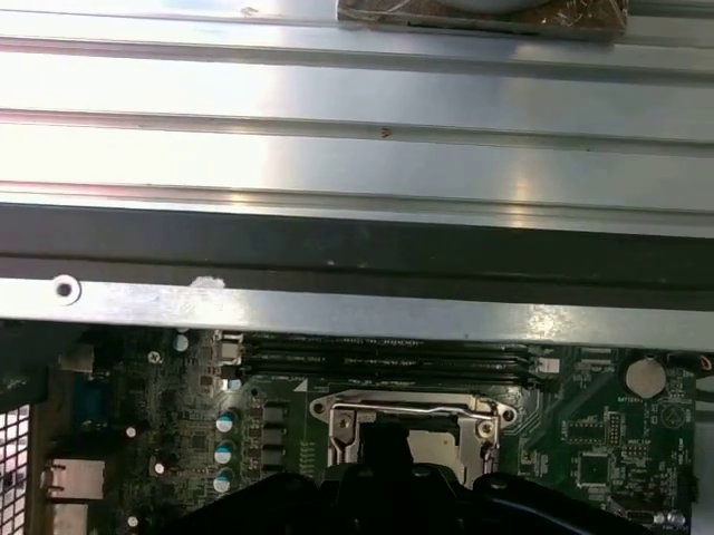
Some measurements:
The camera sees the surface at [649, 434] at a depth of 22.1 cm.
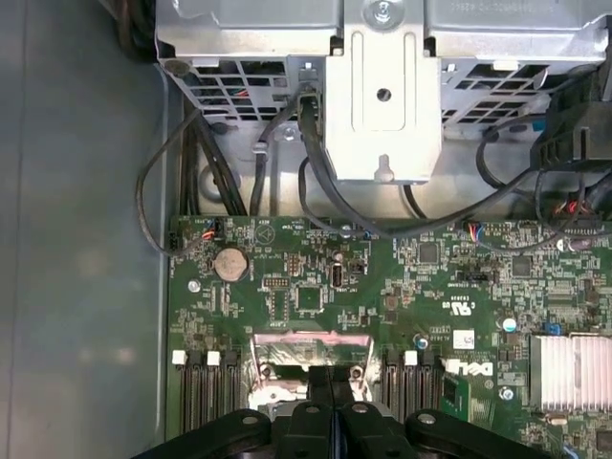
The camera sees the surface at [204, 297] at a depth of 23.7 cm.
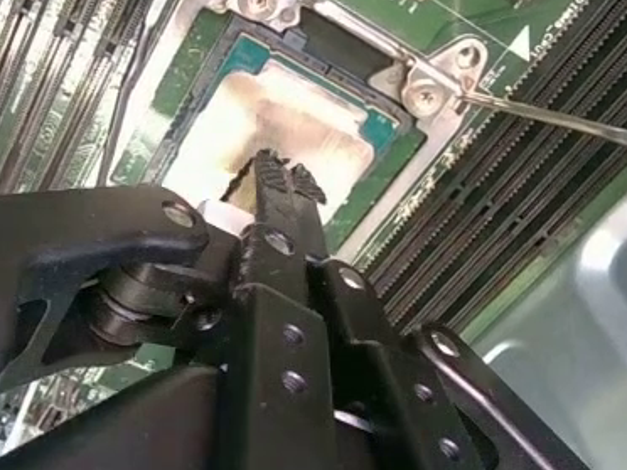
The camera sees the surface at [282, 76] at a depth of 15.6 cm.
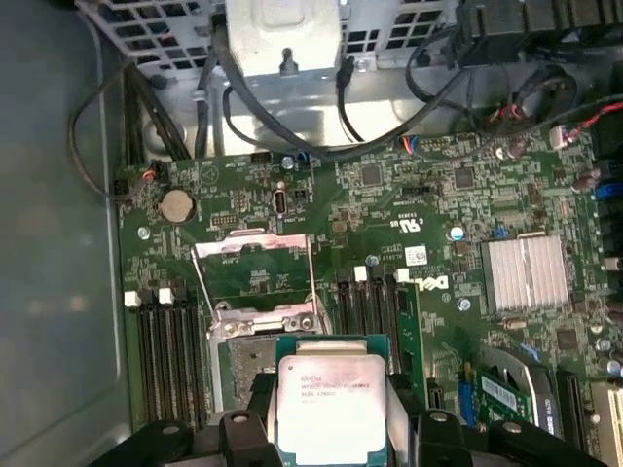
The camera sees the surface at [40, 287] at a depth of 17.3 cm.
